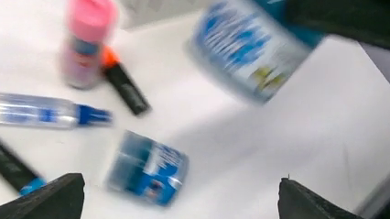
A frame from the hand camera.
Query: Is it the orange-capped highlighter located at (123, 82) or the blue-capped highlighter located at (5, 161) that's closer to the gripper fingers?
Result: blue-capped highlighter
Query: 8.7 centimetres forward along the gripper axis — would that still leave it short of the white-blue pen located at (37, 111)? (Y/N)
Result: Y.
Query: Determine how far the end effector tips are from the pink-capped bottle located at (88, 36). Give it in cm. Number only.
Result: 25.3
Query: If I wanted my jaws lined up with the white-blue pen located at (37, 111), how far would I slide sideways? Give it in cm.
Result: left: 15.9
